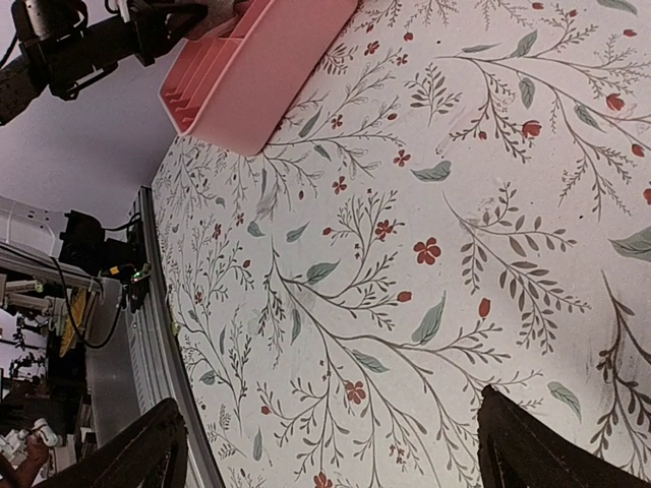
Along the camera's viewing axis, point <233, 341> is 30.0 cm out.
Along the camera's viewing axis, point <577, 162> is 14.3 cm out.
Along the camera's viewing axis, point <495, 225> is 16.8 cm out.
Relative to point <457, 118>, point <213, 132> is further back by 10.7 cm.
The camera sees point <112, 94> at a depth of 55.6 cm.
